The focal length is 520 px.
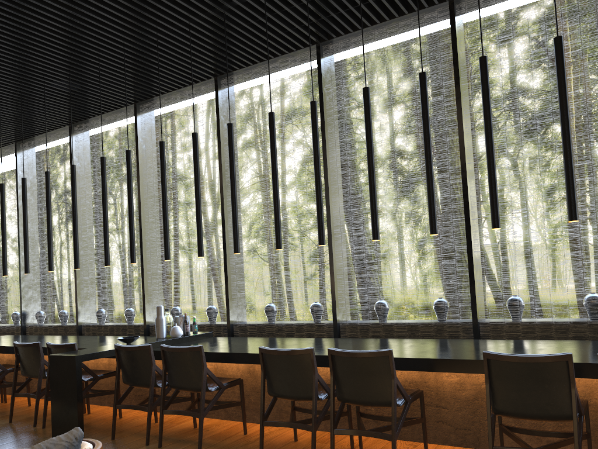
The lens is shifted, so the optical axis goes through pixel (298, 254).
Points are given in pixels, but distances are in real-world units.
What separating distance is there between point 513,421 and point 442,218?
15.1m

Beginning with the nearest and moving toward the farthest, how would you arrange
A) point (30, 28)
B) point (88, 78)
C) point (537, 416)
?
1. point (537, 416)
2. point (30, 28)
3. point (88, 78)

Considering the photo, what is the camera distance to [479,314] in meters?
4.98

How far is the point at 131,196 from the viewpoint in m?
5.71

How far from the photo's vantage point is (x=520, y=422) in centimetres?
359

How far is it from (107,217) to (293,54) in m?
2.87

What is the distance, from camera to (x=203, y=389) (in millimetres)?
4069

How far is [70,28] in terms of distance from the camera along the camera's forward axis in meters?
5.19

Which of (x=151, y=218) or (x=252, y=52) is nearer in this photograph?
(x=252, y=52)

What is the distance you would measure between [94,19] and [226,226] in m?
2.67

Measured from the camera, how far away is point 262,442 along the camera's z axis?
12.2 ft

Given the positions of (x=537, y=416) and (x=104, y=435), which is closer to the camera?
(x=537, y=416)

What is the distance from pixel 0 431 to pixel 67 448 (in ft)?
11.6

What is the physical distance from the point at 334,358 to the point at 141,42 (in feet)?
13.6

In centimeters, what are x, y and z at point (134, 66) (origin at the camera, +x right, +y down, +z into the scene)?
(-195, -223, 614)

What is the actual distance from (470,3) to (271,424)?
440cm

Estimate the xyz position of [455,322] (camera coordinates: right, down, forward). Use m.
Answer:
(1.53, 0.66, 5.08)

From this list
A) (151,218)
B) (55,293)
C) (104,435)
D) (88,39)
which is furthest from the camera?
(55,293)

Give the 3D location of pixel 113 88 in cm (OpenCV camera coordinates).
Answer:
(-243, -218, 676)

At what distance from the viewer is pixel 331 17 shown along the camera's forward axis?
5.72 metres

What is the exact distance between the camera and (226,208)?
6.57m

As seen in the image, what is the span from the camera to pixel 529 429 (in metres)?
3.20

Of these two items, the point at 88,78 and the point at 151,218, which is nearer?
the point at 88,78
